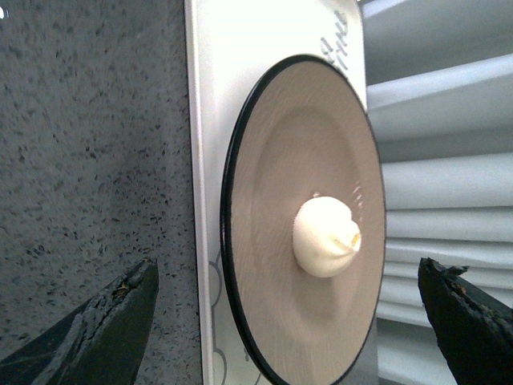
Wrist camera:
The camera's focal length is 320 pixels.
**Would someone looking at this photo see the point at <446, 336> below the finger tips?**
yes

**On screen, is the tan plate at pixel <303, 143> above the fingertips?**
yes

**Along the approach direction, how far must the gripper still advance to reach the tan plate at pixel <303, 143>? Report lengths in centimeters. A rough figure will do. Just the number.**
15

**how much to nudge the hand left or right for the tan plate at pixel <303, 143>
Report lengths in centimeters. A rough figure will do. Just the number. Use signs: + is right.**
3

